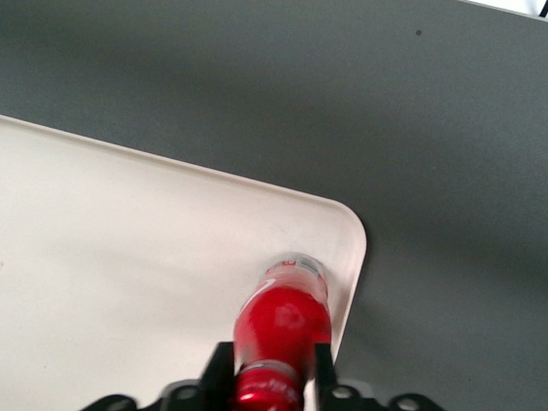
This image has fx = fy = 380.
<question>Distance from the jaw tips to the tray at (93,283) along the approach axis? No need to be exact.</question>
<answer>roughly 16 centimetres</answer>
<question>Which way, and how far, should the hand shift sideways to be centered on the tray at (93,283)? No need to be exact.</question>
<answer>16 centimetres to the left</answer>
<question>does the gripper's pointing line pass within 3 centimetres of the bottle at (278,328)</question>
<answer>yep</answer>
